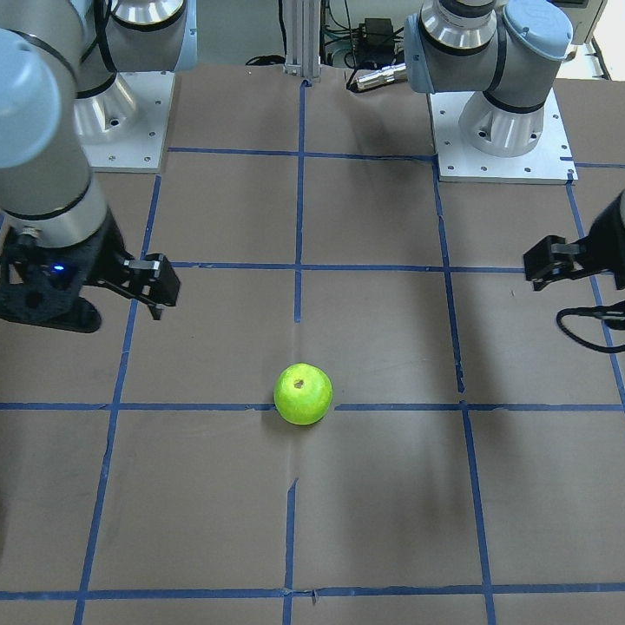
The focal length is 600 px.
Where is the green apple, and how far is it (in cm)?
(303, 393), 79.1 cm
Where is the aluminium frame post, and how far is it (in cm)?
(302, 16), 108.8 cm
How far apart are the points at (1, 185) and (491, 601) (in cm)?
68.5
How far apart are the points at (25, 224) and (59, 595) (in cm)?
48.7
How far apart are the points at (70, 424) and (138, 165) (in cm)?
46.4
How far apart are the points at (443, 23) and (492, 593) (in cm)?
77.6
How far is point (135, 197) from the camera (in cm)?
103.4
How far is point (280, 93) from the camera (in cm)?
116.1
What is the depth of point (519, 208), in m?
1.050
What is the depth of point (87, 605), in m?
0.717
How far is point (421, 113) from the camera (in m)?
1.158
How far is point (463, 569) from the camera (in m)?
0.758
